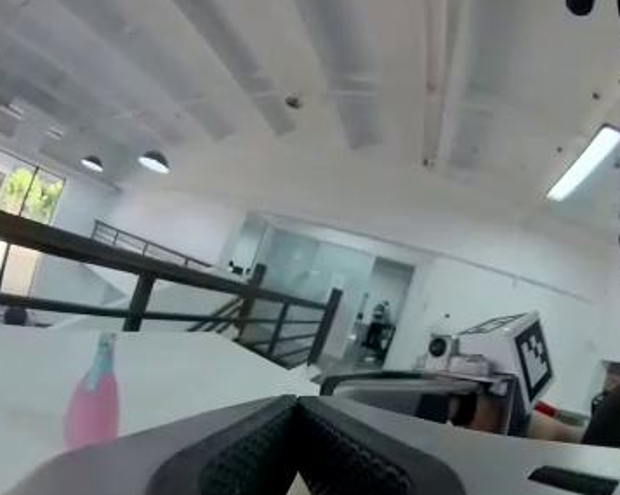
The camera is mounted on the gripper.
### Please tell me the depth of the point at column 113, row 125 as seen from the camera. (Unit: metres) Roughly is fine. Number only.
5.1

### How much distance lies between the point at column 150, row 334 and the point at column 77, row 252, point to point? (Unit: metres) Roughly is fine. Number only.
0.4

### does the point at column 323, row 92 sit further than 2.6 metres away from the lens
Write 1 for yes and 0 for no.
1

